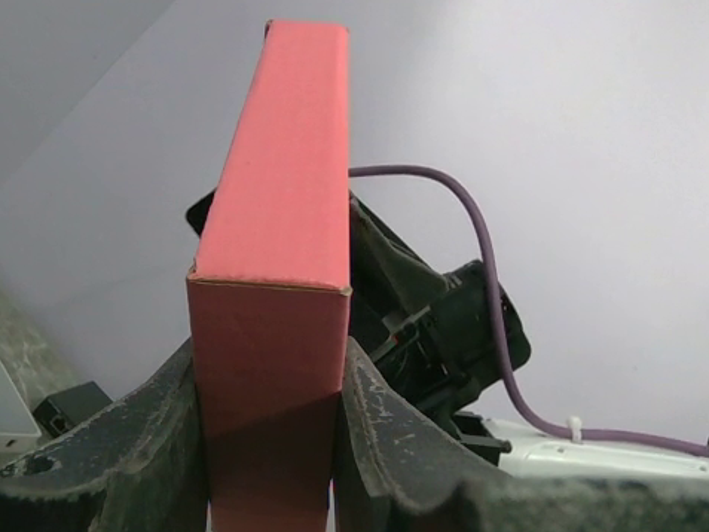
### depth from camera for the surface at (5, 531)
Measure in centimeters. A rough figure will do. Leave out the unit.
4

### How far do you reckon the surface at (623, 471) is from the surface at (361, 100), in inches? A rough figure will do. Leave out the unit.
22

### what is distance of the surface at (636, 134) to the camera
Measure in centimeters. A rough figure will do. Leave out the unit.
79

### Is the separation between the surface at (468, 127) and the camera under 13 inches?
no

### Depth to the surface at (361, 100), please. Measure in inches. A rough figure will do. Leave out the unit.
32

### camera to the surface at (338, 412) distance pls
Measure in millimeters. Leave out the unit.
106

